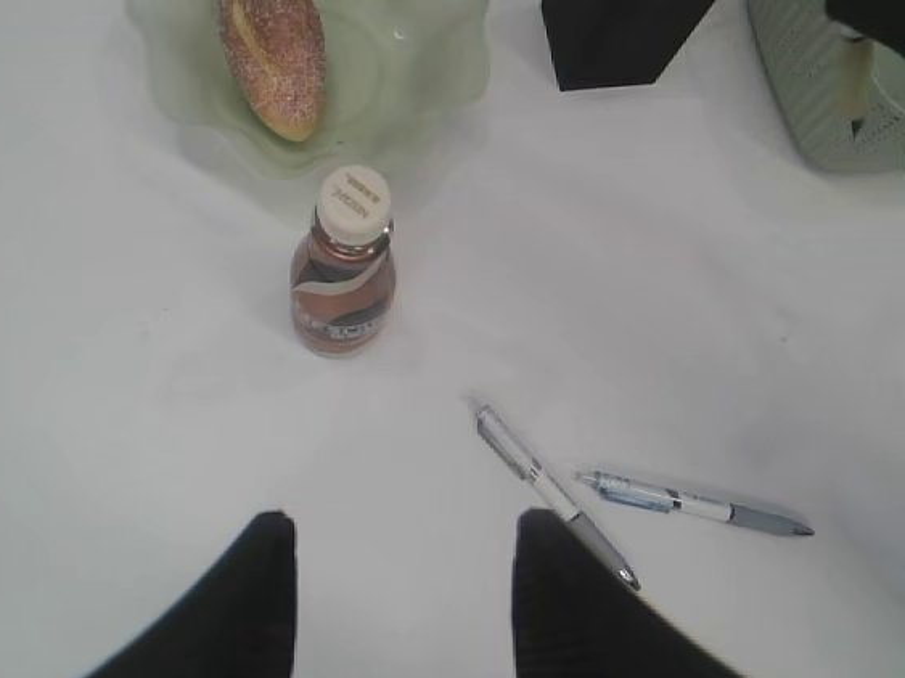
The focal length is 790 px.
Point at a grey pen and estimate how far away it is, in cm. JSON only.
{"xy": [492, 426], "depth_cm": 47.8}
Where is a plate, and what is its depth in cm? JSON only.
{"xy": [410, 60], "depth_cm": 53.8}
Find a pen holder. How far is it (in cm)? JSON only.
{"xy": [799, 40], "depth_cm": 52.2}
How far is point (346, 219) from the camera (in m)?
0.332
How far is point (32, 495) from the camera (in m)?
0.444
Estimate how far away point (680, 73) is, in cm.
56.7
